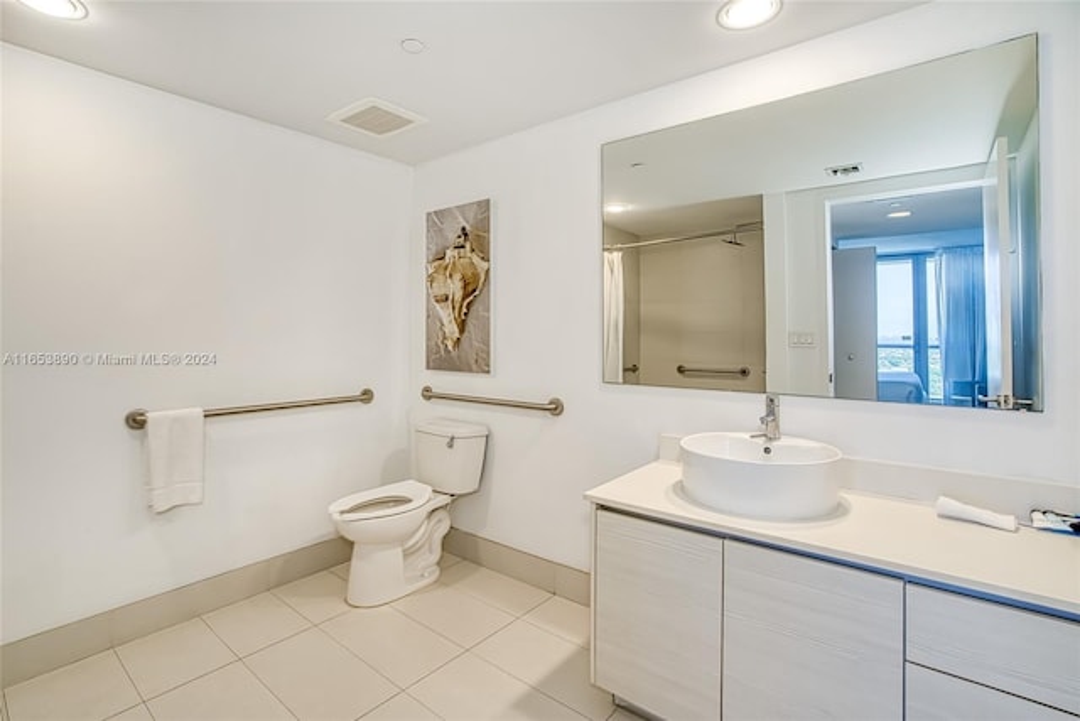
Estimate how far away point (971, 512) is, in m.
1.346
